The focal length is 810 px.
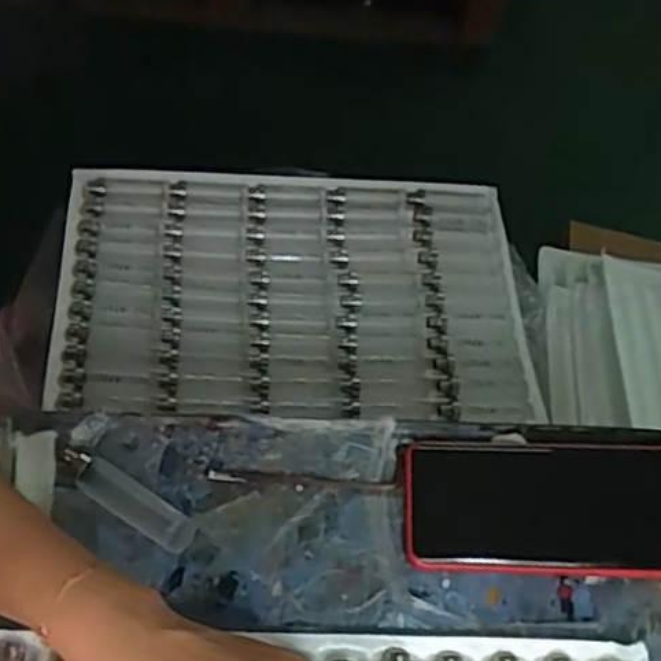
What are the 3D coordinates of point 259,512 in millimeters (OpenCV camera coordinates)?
(-39, 101, 437)

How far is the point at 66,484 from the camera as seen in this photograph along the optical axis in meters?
0.434

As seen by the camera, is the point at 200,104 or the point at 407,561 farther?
the point at 200,104

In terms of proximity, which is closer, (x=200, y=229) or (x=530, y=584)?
(x=530, y=584)

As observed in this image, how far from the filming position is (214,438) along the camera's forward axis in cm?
46.7

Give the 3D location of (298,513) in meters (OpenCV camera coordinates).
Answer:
(-0.018, 0.102, 0.438)

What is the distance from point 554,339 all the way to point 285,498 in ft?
1.935

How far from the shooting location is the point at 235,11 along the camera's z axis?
1.824 meters

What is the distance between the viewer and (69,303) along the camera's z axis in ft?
2.593

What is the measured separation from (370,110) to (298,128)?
19.0cm

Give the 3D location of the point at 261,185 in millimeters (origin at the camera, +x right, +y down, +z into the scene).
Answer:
(-77, -154, 919)

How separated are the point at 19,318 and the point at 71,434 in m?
0.423

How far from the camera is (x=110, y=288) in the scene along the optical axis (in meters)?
0.802

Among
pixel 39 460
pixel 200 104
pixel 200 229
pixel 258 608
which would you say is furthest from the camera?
pixel 200 104

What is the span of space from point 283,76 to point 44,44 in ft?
1.791

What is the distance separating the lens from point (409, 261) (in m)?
0.880

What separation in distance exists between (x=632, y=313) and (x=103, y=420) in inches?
25.16

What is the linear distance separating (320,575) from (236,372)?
37.6cm

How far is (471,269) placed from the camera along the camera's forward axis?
0.884 metres

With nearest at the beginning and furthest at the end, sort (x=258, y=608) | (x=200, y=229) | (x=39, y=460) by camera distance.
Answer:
(x=258, y=608) < (x=39, y=460) < (x=200, y=229)

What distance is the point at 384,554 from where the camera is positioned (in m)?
0.425

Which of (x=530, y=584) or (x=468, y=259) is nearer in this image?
(x=530, y=584)

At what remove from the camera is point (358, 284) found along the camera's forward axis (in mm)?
864
